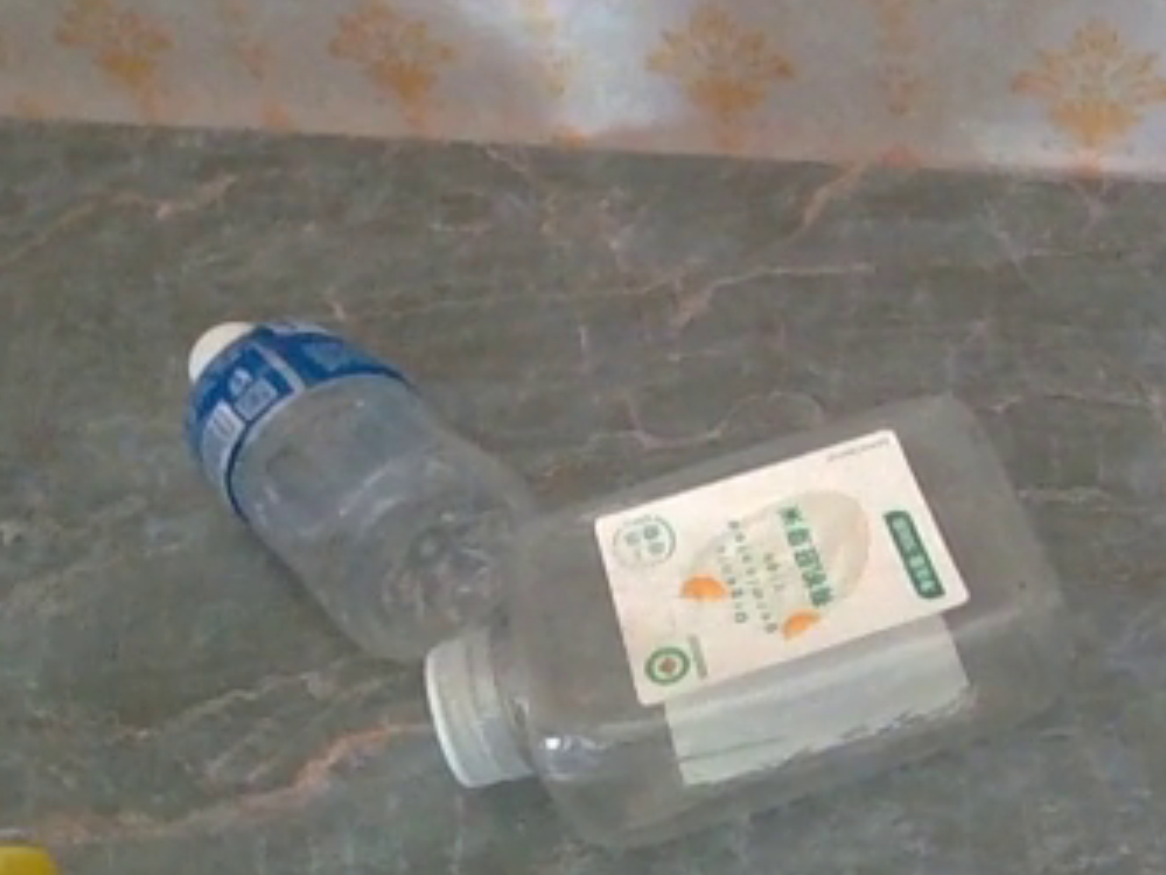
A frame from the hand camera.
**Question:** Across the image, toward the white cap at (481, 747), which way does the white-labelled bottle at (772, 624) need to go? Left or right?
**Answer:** Left

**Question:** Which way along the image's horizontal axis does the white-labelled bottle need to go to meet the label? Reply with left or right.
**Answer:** Left

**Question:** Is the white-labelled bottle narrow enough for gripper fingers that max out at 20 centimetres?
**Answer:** Yes

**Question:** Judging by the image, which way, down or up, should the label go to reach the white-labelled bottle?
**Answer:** Down

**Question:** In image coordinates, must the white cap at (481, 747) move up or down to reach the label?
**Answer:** Up

